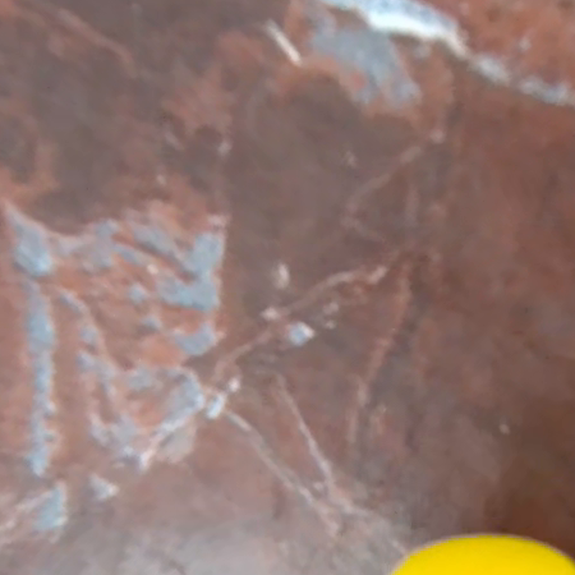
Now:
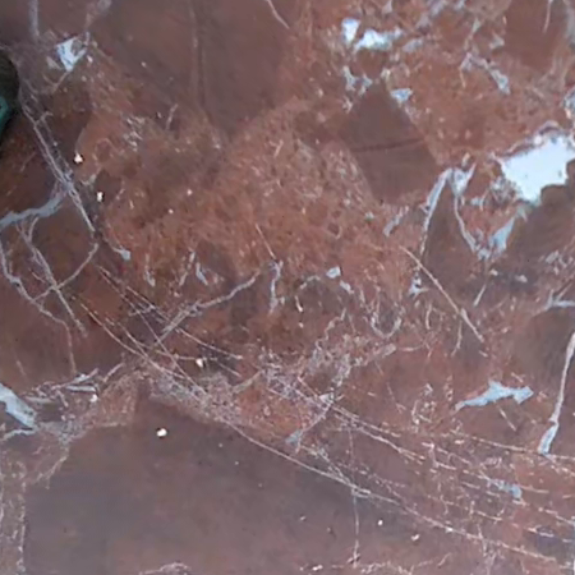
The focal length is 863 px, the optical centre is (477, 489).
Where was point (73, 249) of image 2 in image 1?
out of view
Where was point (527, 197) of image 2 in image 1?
out of view
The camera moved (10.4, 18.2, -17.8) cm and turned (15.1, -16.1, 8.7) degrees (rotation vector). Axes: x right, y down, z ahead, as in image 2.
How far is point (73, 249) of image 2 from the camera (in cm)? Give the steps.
Match in image 1: out of view, so can't triangulate
Estimated depth ≈ 28.9 cm
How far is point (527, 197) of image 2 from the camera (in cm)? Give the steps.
Match in image 1: out of view, so can't triangulate
Estimated depth ≈ 22.7 cm
